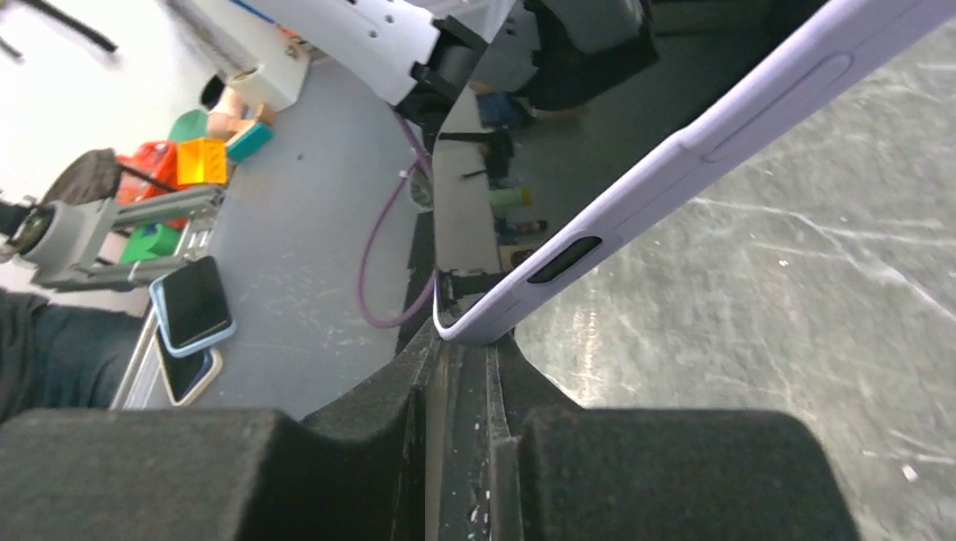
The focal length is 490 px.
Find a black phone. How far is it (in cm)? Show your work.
Location: (194, 293)
Endpoints: (166, 311), (223, 292)
Size in the image = √((223 − 166)² + (311 − 292)²) = 60 px
True size ≈ 7.0 cm
Distance = focal length × true size ÷ size in the image = 490 × 7.0 ÷ 60 = 57.2 cm
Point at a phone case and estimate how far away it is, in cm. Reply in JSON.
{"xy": [858, 33], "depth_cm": 6.5}
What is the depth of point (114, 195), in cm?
136.9
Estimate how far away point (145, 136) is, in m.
2.308
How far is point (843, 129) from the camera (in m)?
0.366
